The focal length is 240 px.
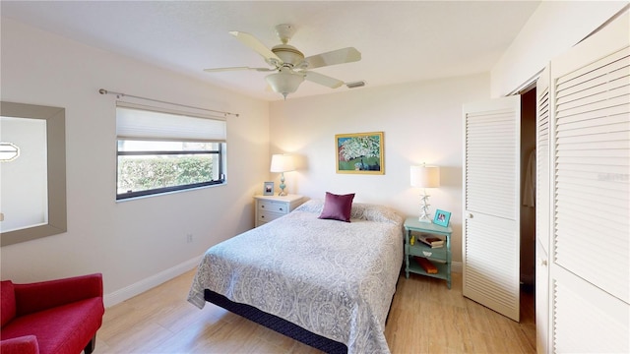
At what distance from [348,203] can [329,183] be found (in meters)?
0.76

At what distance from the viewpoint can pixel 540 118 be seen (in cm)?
160

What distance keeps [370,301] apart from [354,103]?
277 cm

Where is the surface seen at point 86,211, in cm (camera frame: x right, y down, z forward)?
(-210, 32, 217)

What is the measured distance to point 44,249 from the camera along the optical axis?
76.2 inches

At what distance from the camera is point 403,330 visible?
2002 mm

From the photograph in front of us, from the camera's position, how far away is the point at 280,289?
175cm

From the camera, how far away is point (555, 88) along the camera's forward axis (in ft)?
4.24

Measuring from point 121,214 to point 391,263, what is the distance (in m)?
2.74

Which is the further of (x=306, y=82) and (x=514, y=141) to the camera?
(x=306, y=82)

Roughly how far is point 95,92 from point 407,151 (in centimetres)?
348

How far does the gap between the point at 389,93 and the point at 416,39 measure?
1.30 metres

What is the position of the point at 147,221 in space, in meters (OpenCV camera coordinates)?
(-1.88, 0.50, 2.66)

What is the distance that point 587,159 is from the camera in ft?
3.57

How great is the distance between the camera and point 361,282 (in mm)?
1624

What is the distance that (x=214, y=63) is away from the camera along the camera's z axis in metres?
2.47

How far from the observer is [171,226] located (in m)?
2.90

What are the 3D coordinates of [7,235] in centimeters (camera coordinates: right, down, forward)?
(-225, 43, 174)

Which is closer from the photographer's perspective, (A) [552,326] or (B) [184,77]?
(A) [552,326]

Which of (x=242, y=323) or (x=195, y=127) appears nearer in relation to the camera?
(x=242, y=323)

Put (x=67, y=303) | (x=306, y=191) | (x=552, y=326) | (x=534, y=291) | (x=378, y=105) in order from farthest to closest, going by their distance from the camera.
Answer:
1. (x=306, y=191)
2. (x=378, y=105)
3. (x=534, y=291)
4. (x=67, y=303)
5. (x=552, y=326)

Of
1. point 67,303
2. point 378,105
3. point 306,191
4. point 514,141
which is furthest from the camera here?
point 306,191

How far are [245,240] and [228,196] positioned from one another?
1.48 m
